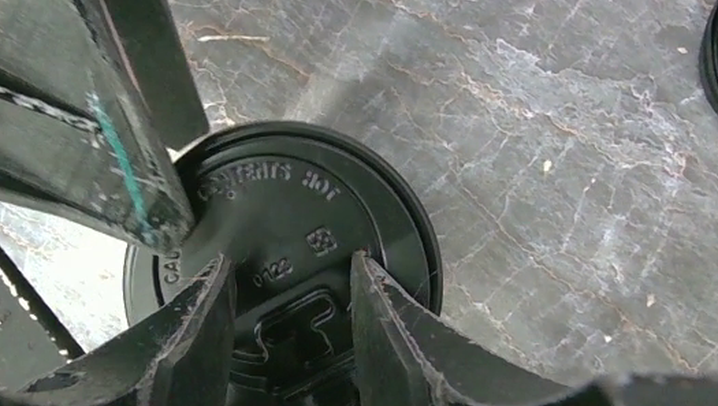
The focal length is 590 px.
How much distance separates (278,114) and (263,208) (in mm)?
122

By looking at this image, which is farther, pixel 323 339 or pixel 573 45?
pixel 573 45

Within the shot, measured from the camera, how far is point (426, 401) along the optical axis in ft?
0.229

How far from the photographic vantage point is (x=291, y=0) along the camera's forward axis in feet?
0.910

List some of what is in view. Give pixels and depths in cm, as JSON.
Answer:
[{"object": "black lid", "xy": [309, 196], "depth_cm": 16.5}]

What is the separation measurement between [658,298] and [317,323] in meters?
0.174

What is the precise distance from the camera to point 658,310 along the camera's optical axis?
26.9 centimetres

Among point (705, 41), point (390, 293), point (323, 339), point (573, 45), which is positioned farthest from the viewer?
point (573, 45)

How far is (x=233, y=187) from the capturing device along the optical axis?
0.163 meters

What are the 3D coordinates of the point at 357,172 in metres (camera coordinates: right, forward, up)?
(-0.001, 0.166, 0.008)

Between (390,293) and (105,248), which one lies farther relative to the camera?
(105,248)

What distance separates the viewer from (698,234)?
0.881ft

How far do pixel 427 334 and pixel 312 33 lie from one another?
0.689 feet

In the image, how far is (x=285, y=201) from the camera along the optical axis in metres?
0.165

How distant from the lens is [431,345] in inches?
3.58

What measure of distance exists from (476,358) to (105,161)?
9.0 cm

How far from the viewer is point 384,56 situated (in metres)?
0.275

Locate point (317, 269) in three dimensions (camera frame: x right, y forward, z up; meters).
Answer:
(-0.012, 0.166, -0.019)
